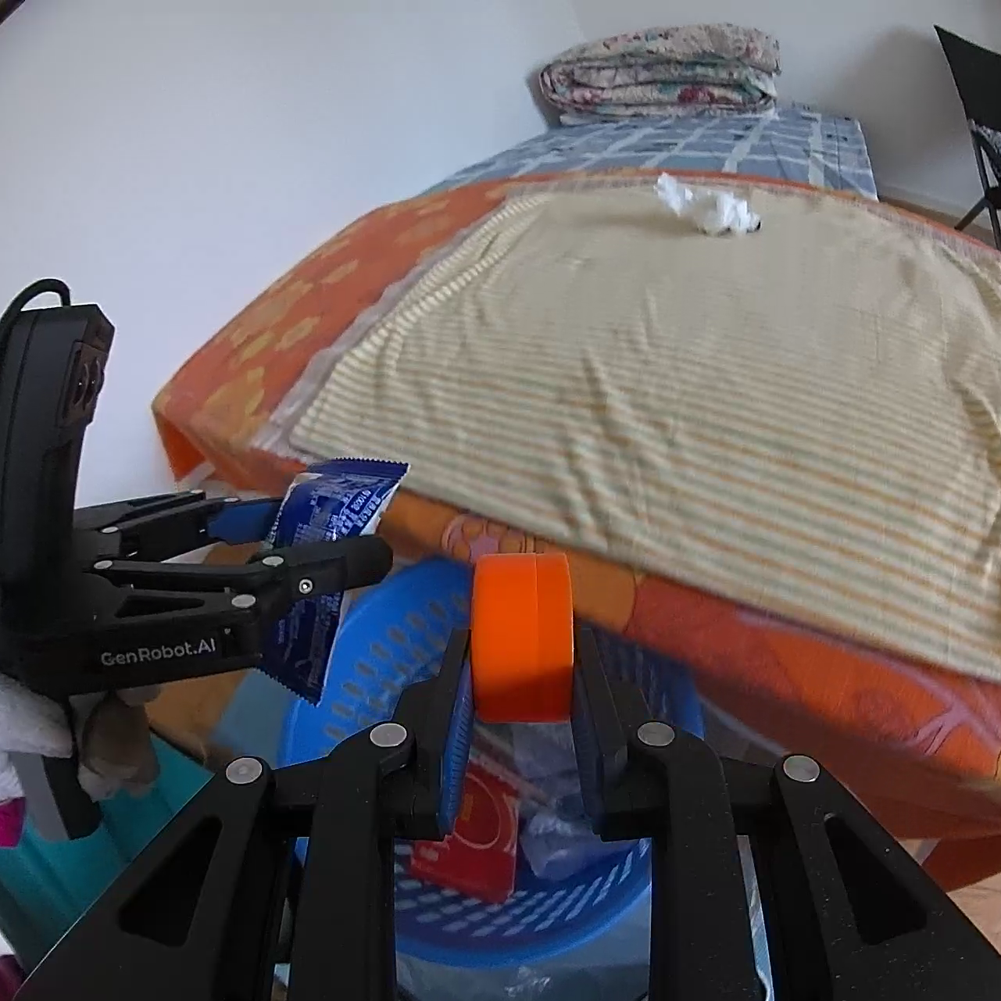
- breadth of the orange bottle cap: 1 inch.
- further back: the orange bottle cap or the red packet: The red packet.
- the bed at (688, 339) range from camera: 11 inches.
